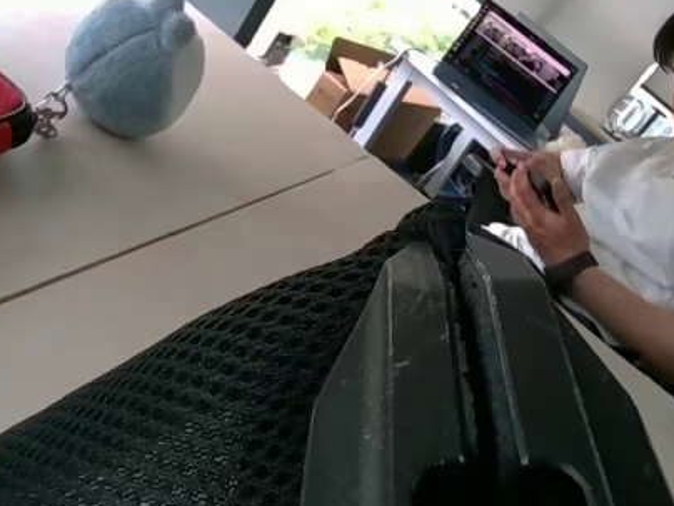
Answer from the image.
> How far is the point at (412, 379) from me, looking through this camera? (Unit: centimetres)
Approximately 6.4 cm.
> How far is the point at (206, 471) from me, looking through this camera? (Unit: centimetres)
Approximately 9.3 cm.
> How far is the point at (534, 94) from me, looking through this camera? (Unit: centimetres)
Approximately 149.4 cm.
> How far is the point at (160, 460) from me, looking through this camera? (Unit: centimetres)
Approximately 9.8 cm.
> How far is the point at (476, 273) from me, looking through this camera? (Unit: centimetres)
Approximately 8.5 cm.
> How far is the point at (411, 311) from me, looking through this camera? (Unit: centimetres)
Approximately 7.4 cm.
